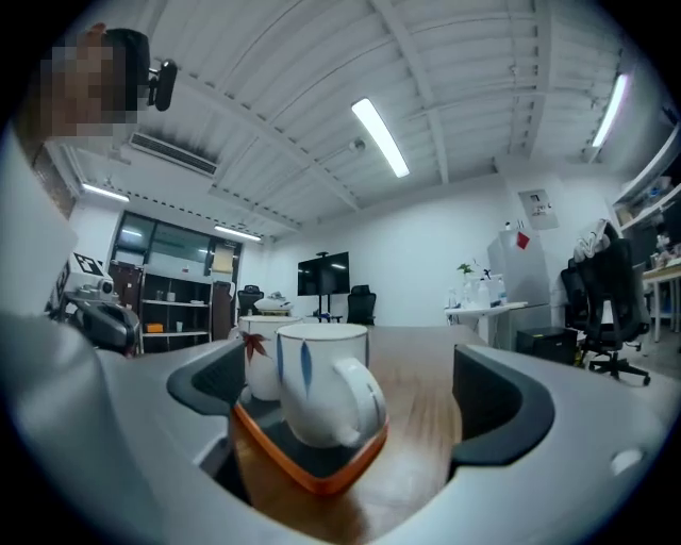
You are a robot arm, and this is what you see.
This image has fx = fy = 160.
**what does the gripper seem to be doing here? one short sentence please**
it seems to be reaching for the mugs on the small tray.

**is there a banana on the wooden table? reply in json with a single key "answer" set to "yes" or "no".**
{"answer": "no"}

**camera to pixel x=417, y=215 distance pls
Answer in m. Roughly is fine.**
2.5m.

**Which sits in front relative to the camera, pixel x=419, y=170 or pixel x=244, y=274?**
Pixel x=419, y=170.

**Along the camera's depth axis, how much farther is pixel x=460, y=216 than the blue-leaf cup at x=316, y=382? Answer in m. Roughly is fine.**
2.0m.

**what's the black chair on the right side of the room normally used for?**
sitting on

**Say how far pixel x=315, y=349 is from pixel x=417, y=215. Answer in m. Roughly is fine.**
2.9m.

